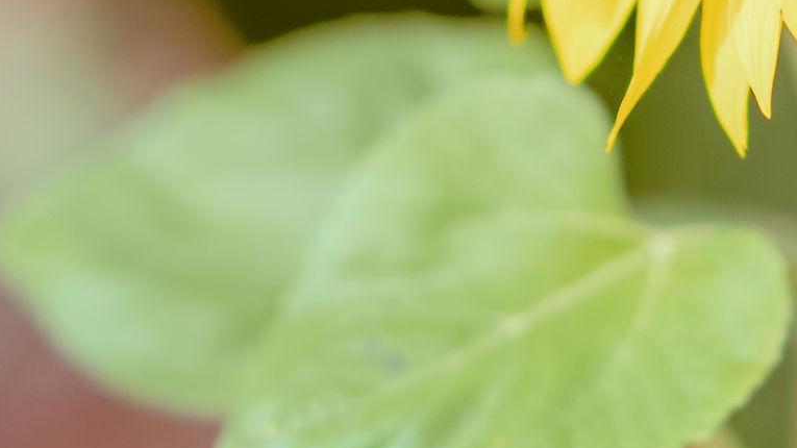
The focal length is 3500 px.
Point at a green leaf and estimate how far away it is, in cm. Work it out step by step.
Position in the image: (497, 323)
Edge pixels: (227, 424), (767, 239)
Span in the image = √((767 - 227)² + (424 - 239)²) = 571 px
True span ≈ 12.2 cm
Distance = focal length × true span / span in the image = 3500 × 12.2 / 571 = 74.8 cm
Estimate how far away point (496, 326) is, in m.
0.755
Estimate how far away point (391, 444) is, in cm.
71.8
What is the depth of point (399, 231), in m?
0.782
